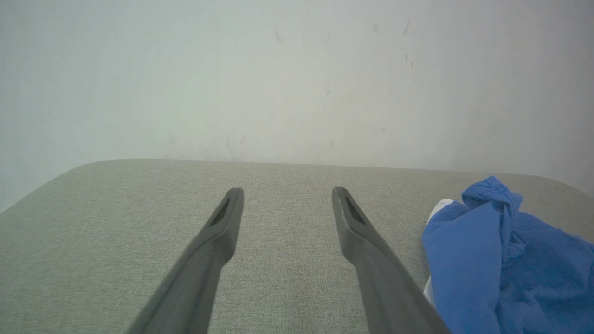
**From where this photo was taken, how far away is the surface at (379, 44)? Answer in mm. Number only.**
482

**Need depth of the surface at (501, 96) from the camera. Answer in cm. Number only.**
54.1

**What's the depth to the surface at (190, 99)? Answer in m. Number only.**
0.537

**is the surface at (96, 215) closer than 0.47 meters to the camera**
Yes.

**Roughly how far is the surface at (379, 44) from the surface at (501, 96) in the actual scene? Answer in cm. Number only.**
34.6

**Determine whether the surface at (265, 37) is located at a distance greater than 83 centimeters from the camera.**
No.

